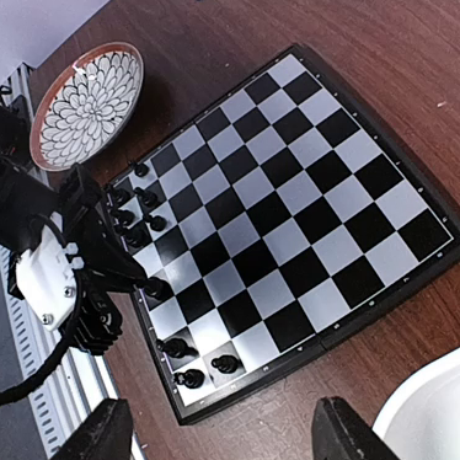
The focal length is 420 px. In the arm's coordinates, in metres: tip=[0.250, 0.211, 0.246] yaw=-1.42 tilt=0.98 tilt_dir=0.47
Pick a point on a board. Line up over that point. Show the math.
Board: at (305, 225)
Going straight down, the gripper lands at: (357, 401)
Offset right in the image: about -0.024 m
Offset up in the image: about 0.144 m
Image right, in the arm's axes = (cos(yaw), sin(yaw)) = (cos(-1.42), sin(-1.42)) = (0.150, -0.989)
Image up, in the arm's axes = (-sin(yaw), cos(yaw)) = (0.989, 0.150)
Move = offset right * image right + offset up * image up = -0.024 * (0.150, -0.989) + 0.144 * (0.989, 0.150) = (0.139, 0.045) m
Target = tip + move = (0.250, 0.211) + (0.139, 0.045) = (0.389, 0.256) m
Length of the move = sqrt(0.139^2 + 0.045^2) = 0.146 m
Already lined up (within 0.02 m)? 0.146 >= 0.02, so no
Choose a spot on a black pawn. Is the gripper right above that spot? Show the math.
Black pawn: at (191, 379)
Going straight down, the gripper lands at: (357, 401)
Offset right in the image: about -0.133 m
Offset up in the image: about 0.026 m
Image right, in the arm's axes = (cos(yaw), sin(yaw)) = (cos(-1.42), sin(-1.42)) = (0.150, -0.989)
Image up, in the arm's axes = (-sin(yaw), cos(yaw)) = (0.989, 0.150)
Move = offset right * image right + offset up * image up = -0.133 * (0.150, -0.989) + 0.026 * (0.989, 0.150) = (0.006, 0.135) m
Target = tip + move = (0.250, 0.211) + (0.006, 0.135) = (0.256, 0.346) m
Length of the move = sqrt(0.006^2 + 0.135^2) = 0.135 m
Lined up (within 0.02 m)? 0.135 >= 0.02, so no
